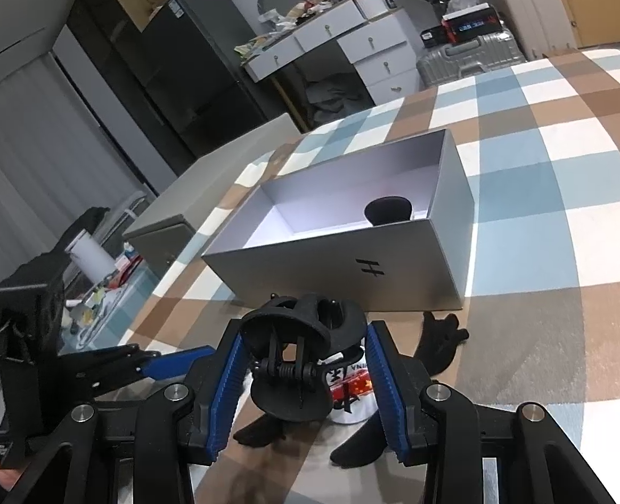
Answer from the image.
**Question:** From the camera, how far is the point at (417, 342)?
**Answer:** It's about 16.4 centimeters away.

**Question:** From the camera, how far is the grey box at (353, 265)?
**Answer:** It's about 17.1 centimeters away.

**Question:** From the camera, how far is the point at (80, 244)?
**Answer:** It's about 106.0 centimeters away.

**Question:** From the camera, how far is the point at (447, 381)?
**Answer:** It's about 13.7 centimeters away.

**Question:** From the camera, how far is the point at (418, 274)?
**Answer:** It's about 15.5 centimeters away.

